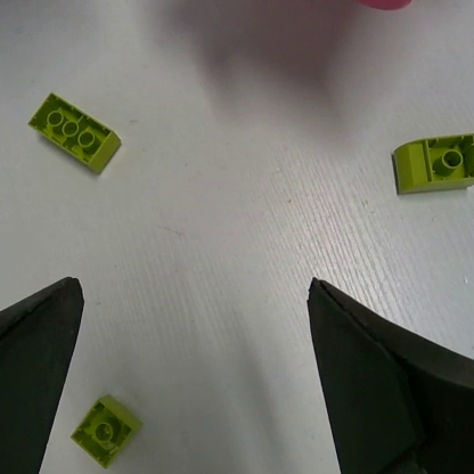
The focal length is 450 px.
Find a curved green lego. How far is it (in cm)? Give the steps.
Position in the image: (436, 164)
Edges: (434, 138), (440, 189)
Apparent size = √((440 - 434)² + (189 - 138)²) = 51 px
Real size ≈ 3.4 cm
Depth = focal length × real size / apparent size = 450 × 3.4 / 51 = 30.0 cm
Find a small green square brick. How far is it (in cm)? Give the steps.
Position in the image: (107, 427)
Edges: (88, 451), (124, 407)
Apparent size = √((124 - 88)² + (451 - 407)²) = 57 px
Real size ≈ 3.6 cm
Depth = focal length × real size / apparent size = 450 × 3.6 / 57 = 28.4 cm
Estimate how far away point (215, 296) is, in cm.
31.9
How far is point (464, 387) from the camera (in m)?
0.063
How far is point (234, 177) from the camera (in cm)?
33.4
